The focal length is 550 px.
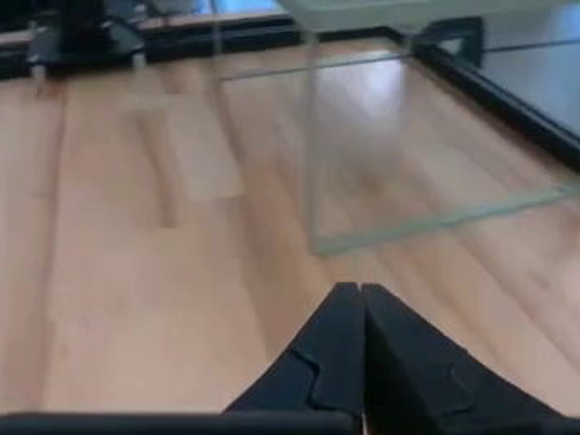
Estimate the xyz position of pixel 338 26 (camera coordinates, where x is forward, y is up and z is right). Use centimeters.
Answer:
(27.3, 9.6, 2.5)

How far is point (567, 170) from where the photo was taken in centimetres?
42.5

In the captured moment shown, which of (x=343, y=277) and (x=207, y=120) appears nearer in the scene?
(x=343, y=277)

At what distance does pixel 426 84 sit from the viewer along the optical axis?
575mm

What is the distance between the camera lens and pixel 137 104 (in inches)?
21.61

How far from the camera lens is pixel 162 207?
1.311ft

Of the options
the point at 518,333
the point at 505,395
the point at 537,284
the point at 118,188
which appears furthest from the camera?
the point at 118,188

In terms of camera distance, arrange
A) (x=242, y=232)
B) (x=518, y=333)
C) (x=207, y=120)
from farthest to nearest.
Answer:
(x=207, y=120) > (x=242, y=232) > (x=518, y=333)

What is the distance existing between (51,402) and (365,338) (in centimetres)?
23.4

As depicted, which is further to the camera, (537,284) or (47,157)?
(47,157)

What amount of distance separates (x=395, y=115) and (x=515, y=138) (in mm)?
111

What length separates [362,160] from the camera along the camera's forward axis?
447 mm

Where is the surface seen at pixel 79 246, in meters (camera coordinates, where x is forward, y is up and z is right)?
(0.365, -0.019, -0.138)

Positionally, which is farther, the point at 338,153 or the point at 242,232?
the point at 338,153

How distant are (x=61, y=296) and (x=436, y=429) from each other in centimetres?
30.8

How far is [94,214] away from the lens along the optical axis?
0.394 meters

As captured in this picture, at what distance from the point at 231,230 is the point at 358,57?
0.359 meters

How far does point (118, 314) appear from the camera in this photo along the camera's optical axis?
0.312m

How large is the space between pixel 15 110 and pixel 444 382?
572 millimetres

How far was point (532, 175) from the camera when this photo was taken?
420 mm

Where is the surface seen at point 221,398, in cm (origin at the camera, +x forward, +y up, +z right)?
(26.4, -8.7, -3.3)

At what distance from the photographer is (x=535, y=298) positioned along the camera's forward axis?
1.021 feet

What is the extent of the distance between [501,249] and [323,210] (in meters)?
0.124
